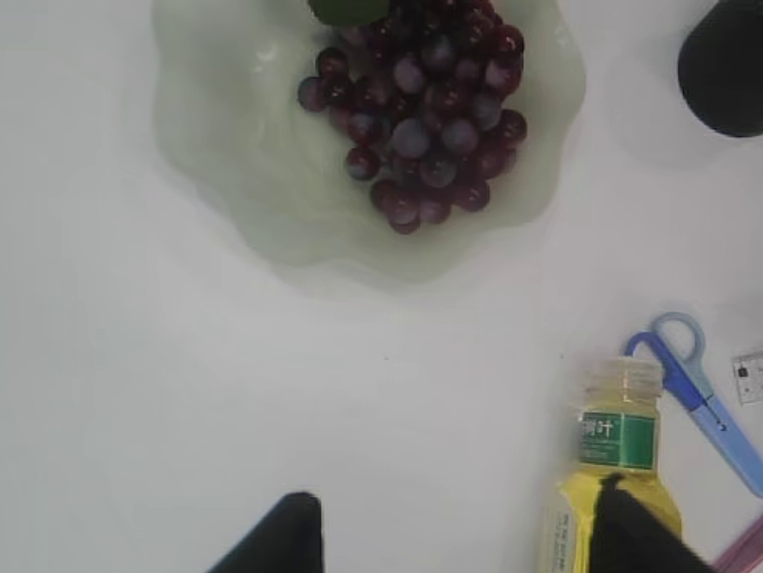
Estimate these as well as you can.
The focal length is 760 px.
If a tag for the gripper must sit beside it facing away from the bottle at pixel [620, 417], should it go on the gripper's left or right side?
left
To get the grape at pixel [410, 139] sliding toward the bottle at pixel [620, 417], which side of it do I hit, right or left, camera view?
left
Rotate the picture 90 degrees anticlockwise: which edge, top or bottom, is the pale green plate at pixel [232, 127] now closer to?
bottom
